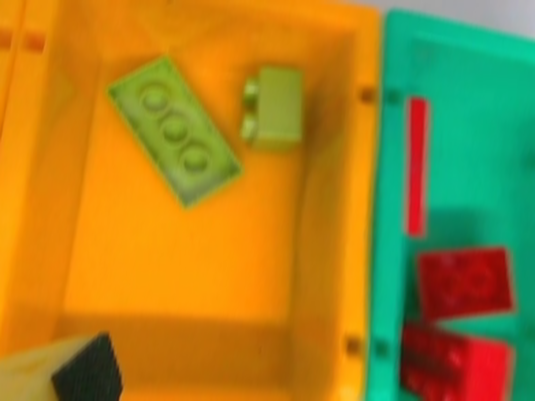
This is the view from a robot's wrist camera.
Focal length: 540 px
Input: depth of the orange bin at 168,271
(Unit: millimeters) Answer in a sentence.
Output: The depth of the orange bin at 168,271 is 239 millimeters.
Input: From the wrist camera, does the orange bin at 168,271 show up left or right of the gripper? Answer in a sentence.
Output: Aligning the TCP with the orange bin at 168,271 requires a shift to the left.
